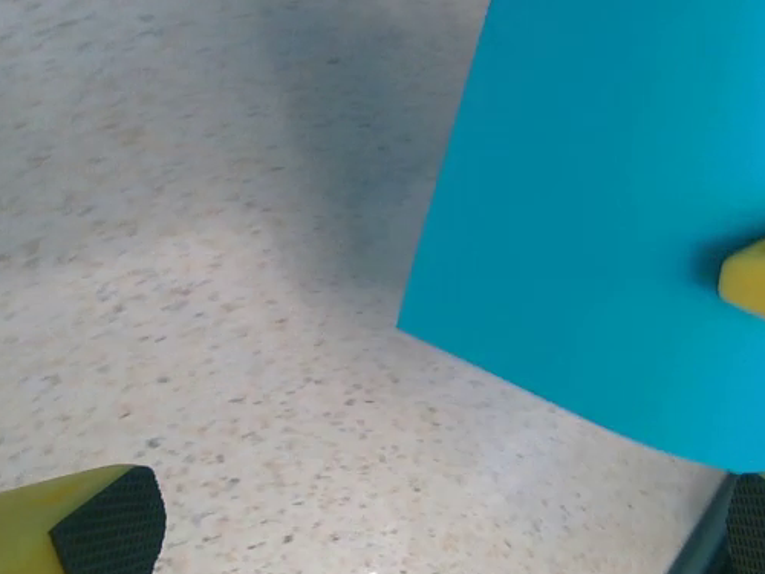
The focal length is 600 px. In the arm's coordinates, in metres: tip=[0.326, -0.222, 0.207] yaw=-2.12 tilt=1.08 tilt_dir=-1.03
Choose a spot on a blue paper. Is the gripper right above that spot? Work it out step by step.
Blue paper: at (666, 103)
Going straight down, the gripper lands at: (121, 522)
Error right in the image ≈ 0.084 m
Error up in the image ≈ 0.121 m
Image right, in the arm's axes = (cos(yaw), sin(yaw)) = (cos(-2.12), sin(-2.12)) = (-0.522, -0.853)
Image up, in the arm's axes = (-sin(yaw), cos(yaw)) = (0.853, -0.522)
Move = error right × image right + error up × image up = 0.084 × (-0.522, -0.853) + 0.121 × (0.853, -0.522) = (0.059, -0.135) m
New position = tip + move = (0.326, -0.222) + (0.059, -0.135) = (0.385, -0.357) m
Distance to move = √(0.059² + (-0.135)²) = 0.147 m
Lined up (within 0.02 m)? 0.147 ≥ 0.02, so no
